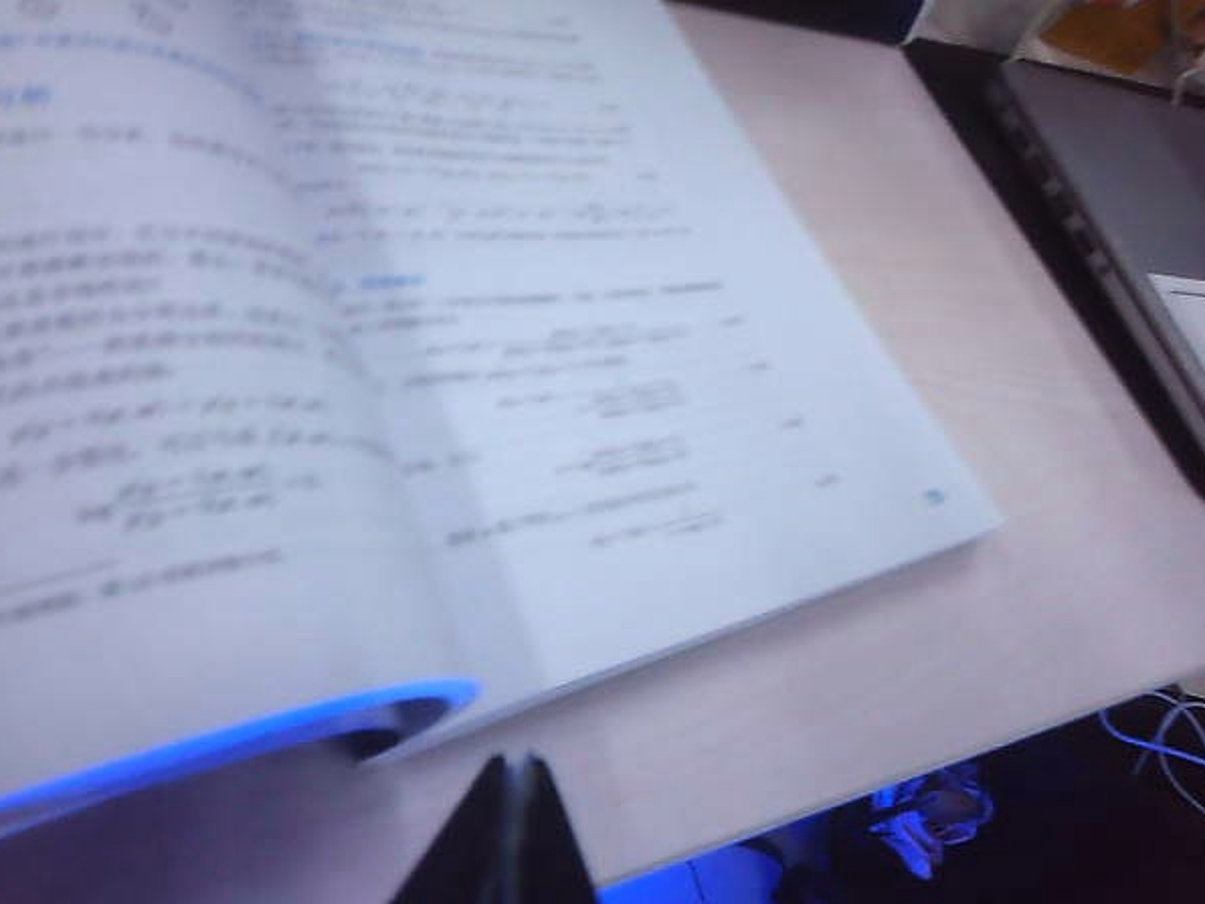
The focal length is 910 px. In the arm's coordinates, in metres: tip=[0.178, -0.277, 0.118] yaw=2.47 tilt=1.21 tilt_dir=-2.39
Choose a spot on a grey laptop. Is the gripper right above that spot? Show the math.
Grey laptop: at (1133, 215)
Where the gripper would land: below the image
Error right in the image ≈ 0.275 m
Error up in the image ≈ 0.294 m
Image right, in the arm's axes = (cos(yaw), sin(yaw)) = (cos(2.47), sin(2.47)) = (-0.783, 0.622)
Image up, in the arm's axes = (-sin(yaw), cos(yaw)) = (-0.622, -0.783)
Move = error right * image right + error up * image up = 0.275 * (-0.783, 0.622) + 0.294 * (-0.622, -0.783) = (-0.398, -0.059) m
Target = tip + move = (0.178, -0.277) + (-0.398, -0.059) = (-0.220, -0.336) m
Distance to move = sqrt((-0.398)^2 + (-0.059)^2) = 0.402 m
Lined up (within 0.02 m)? 0.402 >= 0.02, so no
